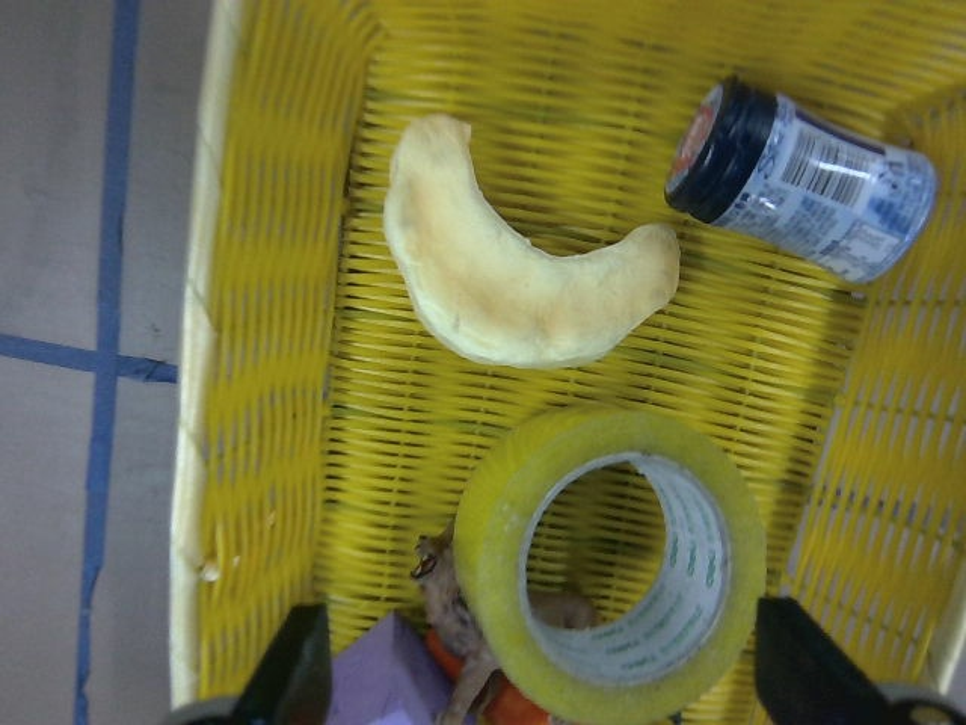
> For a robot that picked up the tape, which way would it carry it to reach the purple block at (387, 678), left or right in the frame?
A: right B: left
B: left
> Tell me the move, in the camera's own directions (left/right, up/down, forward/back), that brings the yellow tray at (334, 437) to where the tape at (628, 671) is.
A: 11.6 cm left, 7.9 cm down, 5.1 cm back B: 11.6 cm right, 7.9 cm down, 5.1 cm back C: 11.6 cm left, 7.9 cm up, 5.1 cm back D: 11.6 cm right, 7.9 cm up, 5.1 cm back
B: 11.6 cm right, 7.9 cm down, 5.1 cm back
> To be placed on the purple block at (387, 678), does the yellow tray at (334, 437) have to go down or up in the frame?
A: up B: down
B: down
